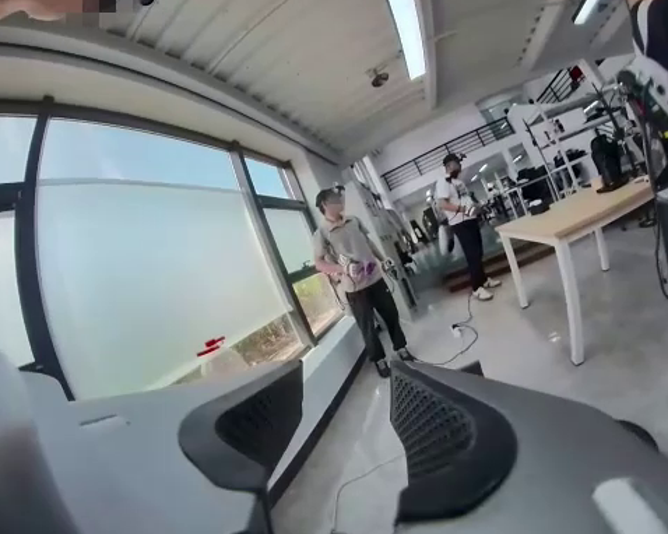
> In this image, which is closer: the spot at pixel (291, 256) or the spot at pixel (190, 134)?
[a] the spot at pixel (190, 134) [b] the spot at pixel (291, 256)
a
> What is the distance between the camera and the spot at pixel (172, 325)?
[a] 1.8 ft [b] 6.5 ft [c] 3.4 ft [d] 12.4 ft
c
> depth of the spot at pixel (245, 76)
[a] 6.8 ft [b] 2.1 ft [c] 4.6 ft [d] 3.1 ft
c
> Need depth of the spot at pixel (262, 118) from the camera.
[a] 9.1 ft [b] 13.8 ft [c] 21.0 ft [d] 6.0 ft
d
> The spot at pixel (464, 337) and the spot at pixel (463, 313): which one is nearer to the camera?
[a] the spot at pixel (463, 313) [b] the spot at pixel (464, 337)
b
